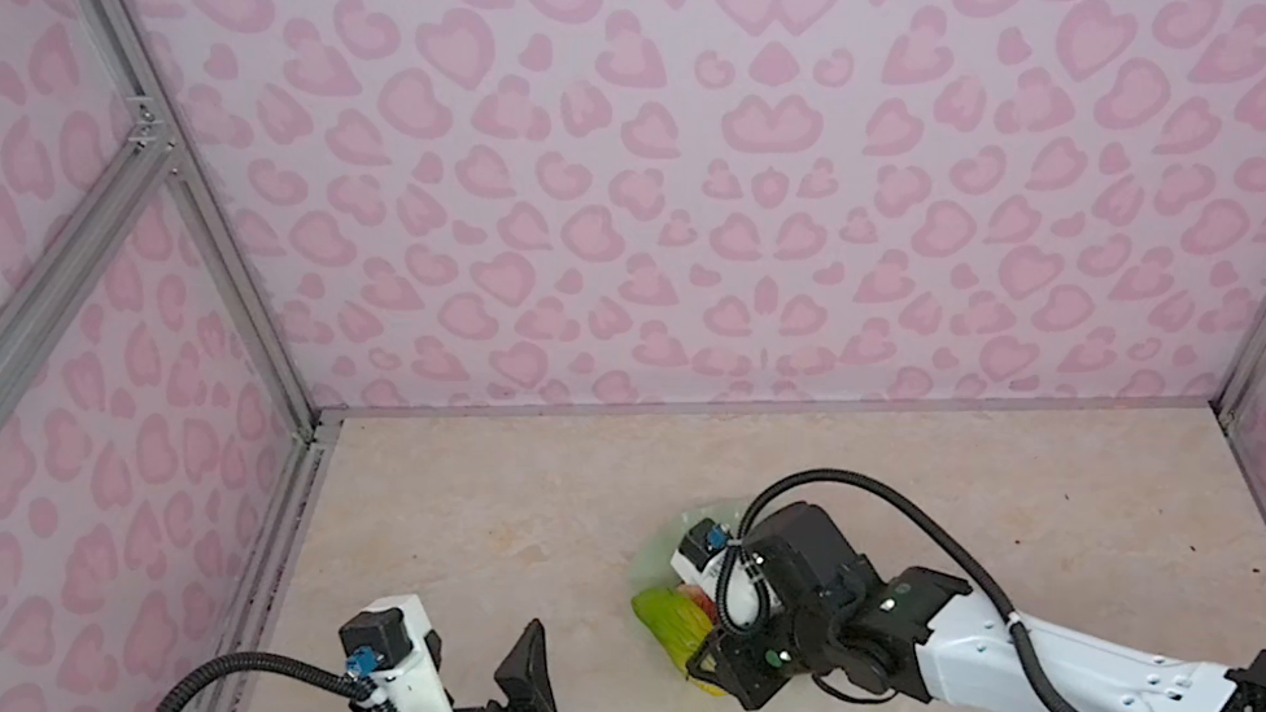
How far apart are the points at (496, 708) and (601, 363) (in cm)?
67.4
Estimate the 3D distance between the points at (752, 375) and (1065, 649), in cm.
72.9
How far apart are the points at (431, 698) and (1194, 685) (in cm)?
44.0
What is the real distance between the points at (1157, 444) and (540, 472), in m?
0.77
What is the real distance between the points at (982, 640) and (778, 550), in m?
0.16
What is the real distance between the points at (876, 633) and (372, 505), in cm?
73.6
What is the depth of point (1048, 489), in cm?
115.8
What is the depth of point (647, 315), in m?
1.16
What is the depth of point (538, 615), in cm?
104.7
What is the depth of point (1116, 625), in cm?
104.0
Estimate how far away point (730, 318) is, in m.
1.17
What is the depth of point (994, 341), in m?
1.20
